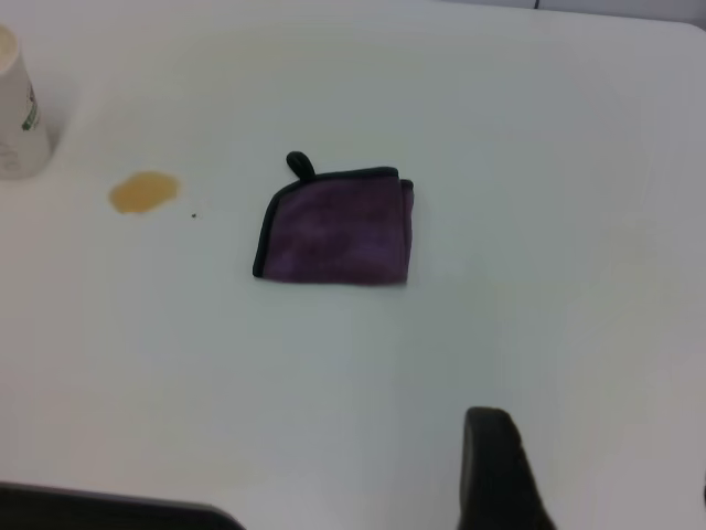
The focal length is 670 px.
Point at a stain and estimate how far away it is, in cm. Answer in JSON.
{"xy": [146, 190], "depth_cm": 61.6}
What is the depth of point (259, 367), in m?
0.523
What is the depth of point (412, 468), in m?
0.481
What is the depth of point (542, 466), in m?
0.483
